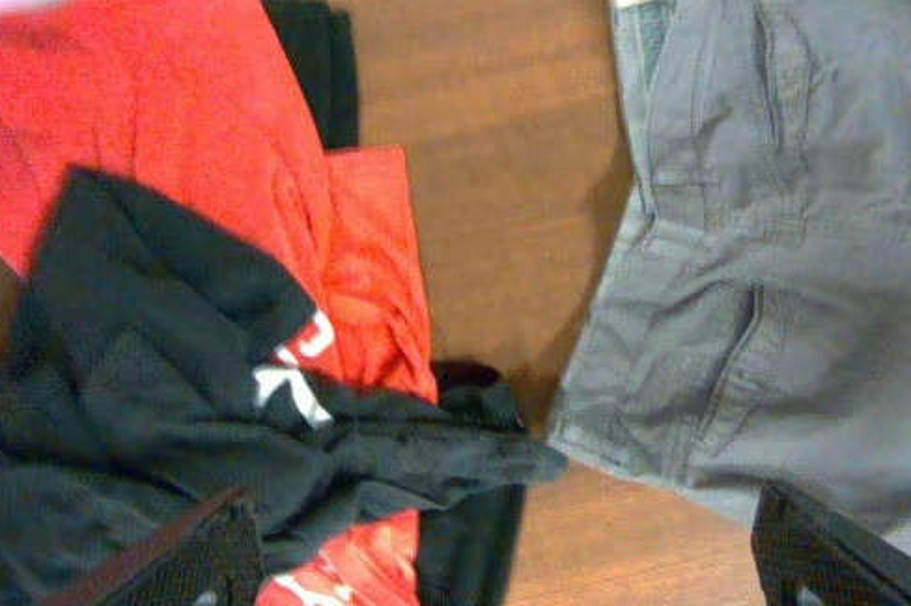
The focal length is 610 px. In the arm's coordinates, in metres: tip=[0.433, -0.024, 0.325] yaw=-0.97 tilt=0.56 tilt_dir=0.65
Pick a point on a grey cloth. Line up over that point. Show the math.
Grey cloth: at (842, 345)
Going straight down, the gripper lands at: (523, 396)
Error right in the picture ≈ 0.227 m
Error up in the picture ≈ 0.039 m
Picture right, in the arm's axes = (cos(yaw), sin(yaw)) = (cos(-0.97), sin(-0.97)) = (0.565, -0.825)
Picture up, in the arm's axes = (-sin(yaw), cos(yaw)) = (0.825, 0.565)
Move = error right * picture right + error up * picture up = 0.227 * (0.565, -0.825) + 0.039 * (0.825, 0.565) = (0.160, -0.165) m
Target = tip + move = (0.433, -0.024) + (0.160, -0.165) = (0.593, -0.189) m
Length of the move = sqrt(0.160^2 + (-0.165)^2) = 0.230 m
Lined up already (within 0.02 m)? 0.230 >= 0.02, so no
